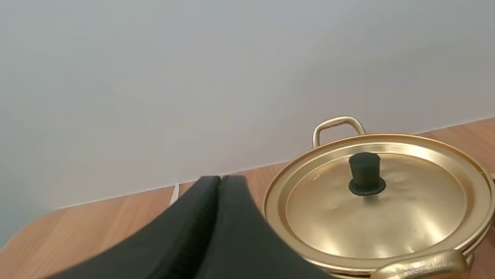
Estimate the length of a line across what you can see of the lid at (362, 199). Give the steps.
Real size: about 16.7 cm
Edges: (276, 177), (483, 232)
Size in the image = sqrt((483 - 276)^2 + (232 - 177)^2) = 214 px
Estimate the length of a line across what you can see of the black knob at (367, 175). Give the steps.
Real size: about 3.2 cm
Edges: (367, 153), (367, 195)
Size in the image = 195 - 153 = 42 px
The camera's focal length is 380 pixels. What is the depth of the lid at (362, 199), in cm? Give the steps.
Depth = focal length * real size / size in the image = 380 * 16.7 / 214 = 29.7 cm
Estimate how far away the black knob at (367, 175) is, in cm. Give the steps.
Depth = focal length * real size / size in the image = 380 * 3.2 / 42 = 29.0 cm
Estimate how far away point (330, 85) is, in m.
0.48
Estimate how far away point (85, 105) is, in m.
0.48
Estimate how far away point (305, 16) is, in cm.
44.9
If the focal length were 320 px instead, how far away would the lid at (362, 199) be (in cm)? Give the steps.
Depth = focal length * real size / size in the image = 320 * 16.7 / 214 = 25.0 cm
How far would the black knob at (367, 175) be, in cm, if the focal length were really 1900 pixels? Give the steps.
Depth = focal length * real size / size in the image = 1900 * 3.2 / 42 = 144.8 cm
